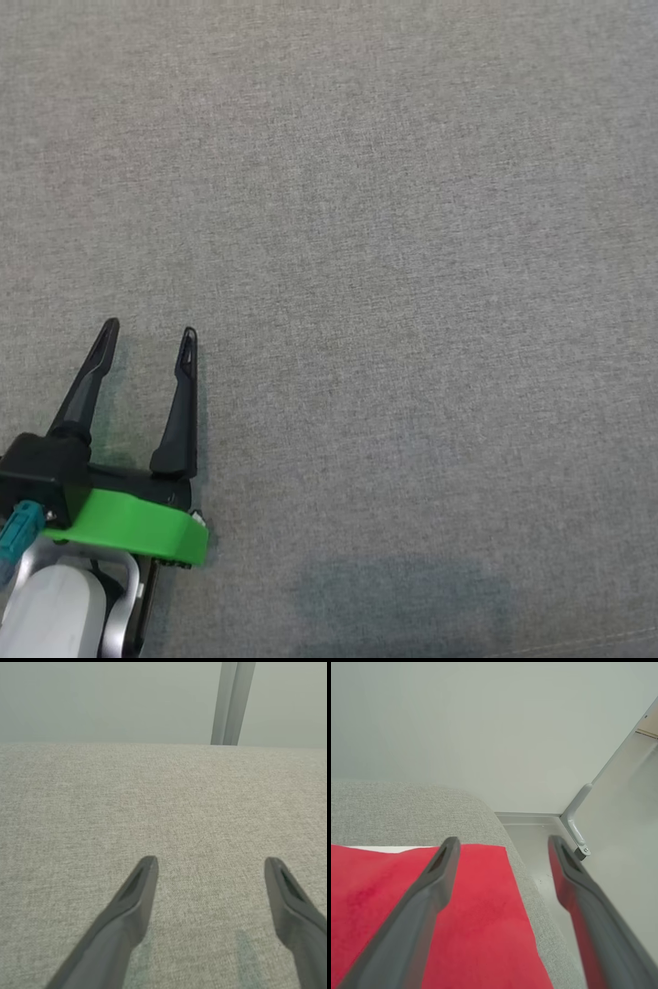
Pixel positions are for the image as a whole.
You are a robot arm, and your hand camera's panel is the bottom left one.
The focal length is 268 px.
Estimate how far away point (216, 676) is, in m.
0.543
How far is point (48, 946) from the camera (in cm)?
11.3
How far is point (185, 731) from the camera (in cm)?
60.0
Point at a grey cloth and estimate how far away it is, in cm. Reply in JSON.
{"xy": [14, 827], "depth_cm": 16.3}
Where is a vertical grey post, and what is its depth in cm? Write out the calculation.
Pixel: (232, 700)
Edge pixels: (216, 700), (245, 706)
Size in pixels = √((245 − 216)² + (706 − 700)²) = 30 px
Actual size ≈ 6.9 cm
Depth = focal length × actual size / size in pixels = 268 × 6.9 / 30 = 61.6 cm
